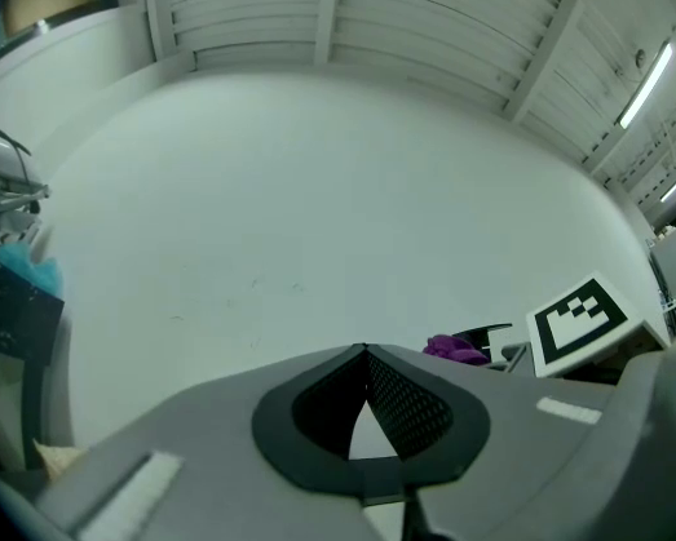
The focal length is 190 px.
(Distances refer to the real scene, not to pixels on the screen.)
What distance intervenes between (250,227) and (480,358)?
0.437 m

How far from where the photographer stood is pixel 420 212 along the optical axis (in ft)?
1.419

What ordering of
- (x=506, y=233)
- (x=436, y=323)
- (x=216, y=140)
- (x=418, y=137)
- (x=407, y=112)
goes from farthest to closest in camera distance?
(x=407, y=112)
(x=418, y=137)
(x=216, y=140)
(x=506, y=233)
(x=436, y=323)

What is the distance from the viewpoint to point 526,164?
0.715 metres

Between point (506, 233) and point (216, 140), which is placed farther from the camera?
point (216, 140)

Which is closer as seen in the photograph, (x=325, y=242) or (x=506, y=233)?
(x=325, y=242)

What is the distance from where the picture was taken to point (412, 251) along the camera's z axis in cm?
38.1

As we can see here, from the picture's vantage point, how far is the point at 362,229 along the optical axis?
397mm

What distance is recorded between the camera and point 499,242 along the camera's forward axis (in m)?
0.415

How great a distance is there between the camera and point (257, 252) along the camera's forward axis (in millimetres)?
360

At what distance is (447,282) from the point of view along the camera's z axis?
1.162 feet

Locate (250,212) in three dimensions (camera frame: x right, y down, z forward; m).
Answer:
(-0.193, -0.122, 0.401)

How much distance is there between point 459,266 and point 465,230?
0.400 ft

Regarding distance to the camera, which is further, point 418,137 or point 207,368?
point 418,137

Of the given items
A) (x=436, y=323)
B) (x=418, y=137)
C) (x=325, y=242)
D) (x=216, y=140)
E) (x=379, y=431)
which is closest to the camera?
(x=379, y=431)

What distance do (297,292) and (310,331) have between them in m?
0.068

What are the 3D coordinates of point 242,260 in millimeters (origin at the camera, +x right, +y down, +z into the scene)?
(-178, -17, 352)

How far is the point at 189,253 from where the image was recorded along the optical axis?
0.351 meters

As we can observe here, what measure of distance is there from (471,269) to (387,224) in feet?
0.709

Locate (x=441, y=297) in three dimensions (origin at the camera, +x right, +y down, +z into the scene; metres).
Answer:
(0.195, 0.055, 0.339)

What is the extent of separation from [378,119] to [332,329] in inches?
32.35

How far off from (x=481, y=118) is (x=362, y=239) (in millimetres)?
1624

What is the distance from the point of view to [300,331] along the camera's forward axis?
0.999ft
